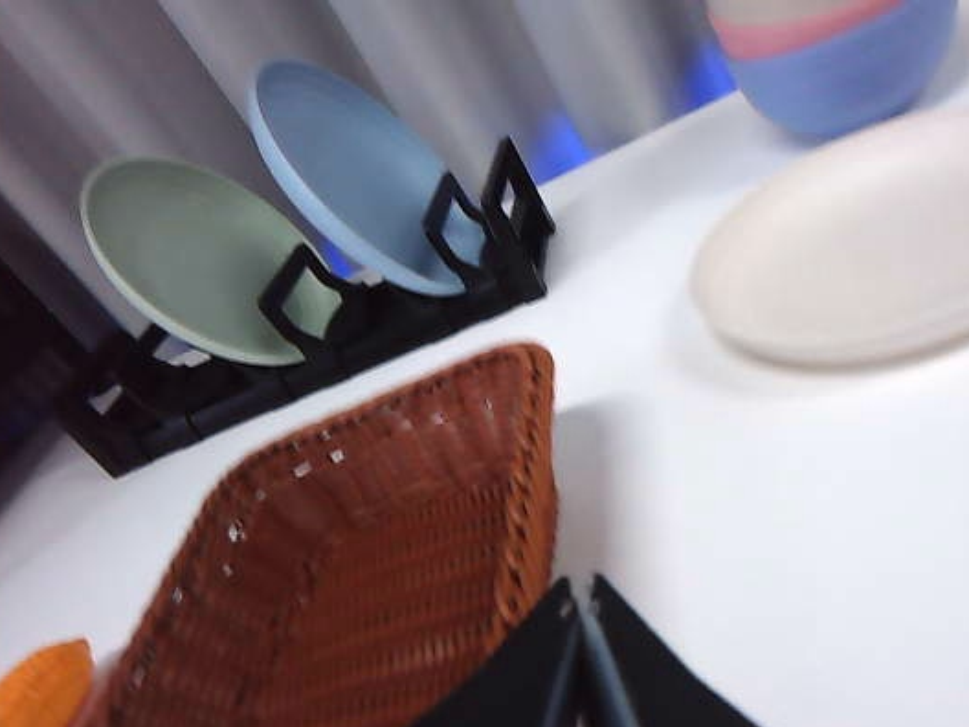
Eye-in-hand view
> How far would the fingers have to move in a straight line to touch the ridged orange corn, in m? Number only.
0.37
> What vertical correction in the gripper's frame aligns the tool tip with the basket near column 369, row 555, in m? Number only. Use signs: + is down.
0.14
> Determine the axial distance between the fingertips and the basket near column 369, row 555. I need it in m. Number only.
0.28
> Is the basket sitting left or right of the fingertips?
left
